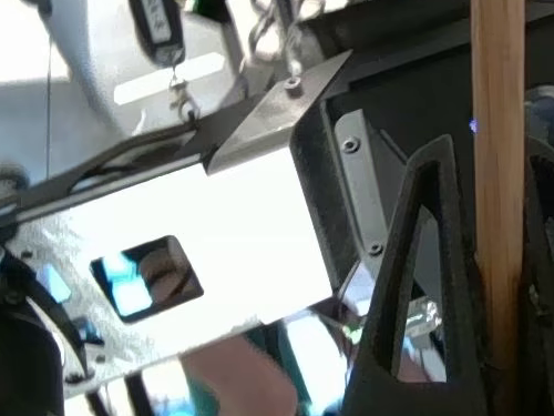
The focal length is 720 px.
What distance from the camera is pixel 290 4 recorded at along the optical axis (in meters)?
0.731

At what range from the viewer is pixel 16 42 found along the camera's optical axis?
98.6 centimetres

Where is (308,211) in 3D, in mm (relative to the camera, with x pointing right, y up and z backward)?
(20, -2, -441)

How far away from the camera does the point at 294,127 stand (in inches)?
16.34

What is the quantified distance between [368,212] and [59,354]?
7.73 inches

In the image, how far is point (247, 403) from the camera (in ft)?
3.637

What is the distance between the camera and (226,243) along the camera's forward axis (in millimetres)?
444

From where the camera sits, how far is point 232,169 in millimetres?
415

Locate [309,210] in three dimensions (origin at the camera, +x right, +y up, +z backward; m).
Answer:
(0.021, -0.001, -0.441)

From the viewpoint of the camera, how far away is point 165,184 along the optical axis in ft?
1.362

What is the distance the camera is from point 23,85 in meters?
1.048

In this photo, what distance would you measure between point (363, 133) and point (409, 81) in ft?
0.135

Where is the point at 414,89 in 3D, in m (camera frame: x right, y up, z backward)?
(0.081, 0.070, -0.416)

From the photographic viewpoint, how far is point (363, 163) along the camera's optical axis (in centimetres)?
43.3

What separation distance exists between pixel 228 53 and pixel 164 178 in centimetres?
39.8
